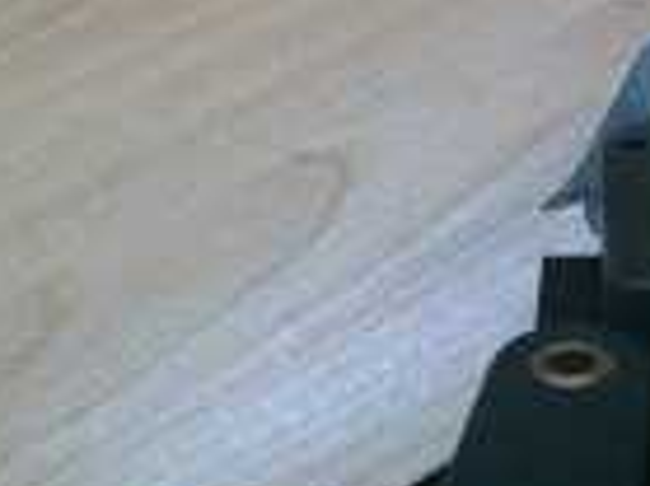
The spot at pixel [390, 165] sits 14.6 cm from the camera.
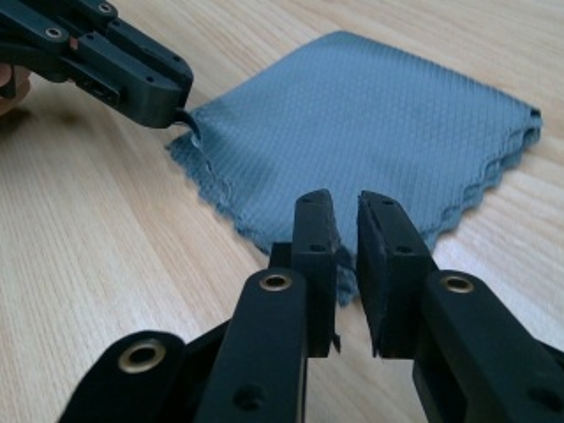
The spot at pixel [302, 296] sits 6.4 cm from the camera.
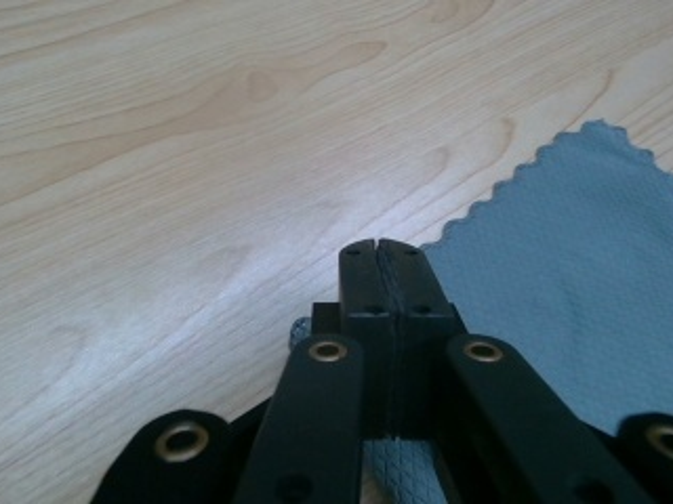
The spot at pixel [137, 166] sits 15.1 cm from the camera.
